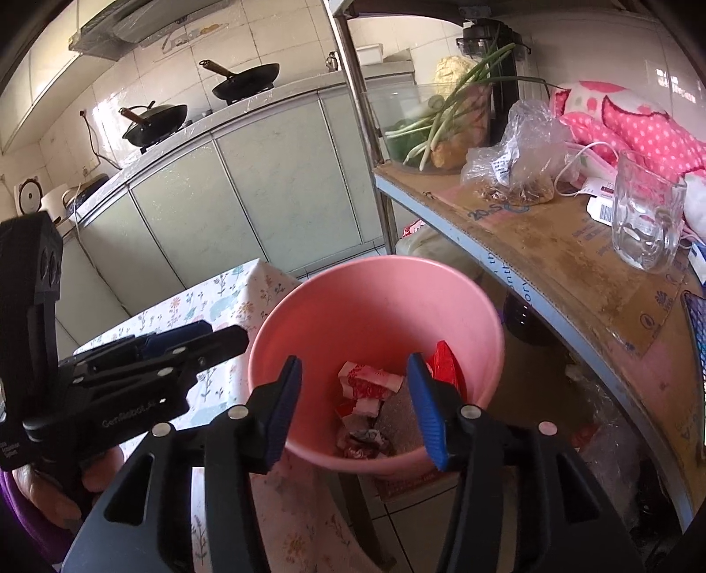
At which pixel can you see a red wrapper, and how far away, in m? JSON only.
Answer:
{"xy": [445, 361], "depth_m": 0.310}

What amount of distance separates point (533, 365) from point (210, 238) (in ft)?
3.661

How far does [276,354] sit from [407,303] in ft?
0.531

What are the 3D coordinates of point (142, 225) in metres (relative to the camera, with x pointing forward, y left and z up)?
(0.803, 0.830, 0.259)

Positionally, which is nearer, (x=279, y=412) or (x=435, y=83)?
(x=279, y=412)

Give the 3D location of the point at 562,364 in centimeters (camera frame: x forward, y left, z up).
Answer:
(44.9, -45.1, -15.9)

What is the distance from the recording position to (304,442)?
0.219 meters

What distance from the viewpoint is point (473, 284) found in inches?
9.25

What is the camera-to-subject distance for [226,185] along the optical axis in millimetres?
848

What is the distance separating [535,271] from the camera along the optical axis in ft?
0.636

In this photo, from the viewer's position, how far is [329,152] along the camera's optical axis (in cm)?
89.1

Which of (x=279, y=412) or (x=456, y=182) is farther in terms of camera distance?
(x=456, y=182)

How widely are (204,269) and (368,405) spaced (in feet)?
3.136

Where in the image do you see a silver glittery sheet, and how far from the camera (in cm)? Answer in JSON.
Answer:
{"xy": [397, 418], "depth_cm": 30.4}

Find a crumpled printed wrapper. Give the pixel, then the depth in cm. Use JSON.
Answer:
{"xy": [366, 383], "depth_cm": 34.8}

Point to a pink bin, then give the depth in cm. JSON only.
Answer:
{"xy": [379, 299], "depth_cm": 32.8}

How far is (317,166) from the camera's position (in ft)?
2.989

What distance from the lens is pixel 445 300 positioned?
0.924 feet

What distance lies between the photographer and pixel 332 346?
336mm

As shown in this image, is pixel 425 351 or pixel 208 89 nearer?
pixel 425 351

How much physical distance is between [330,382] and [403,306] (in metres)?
0.137
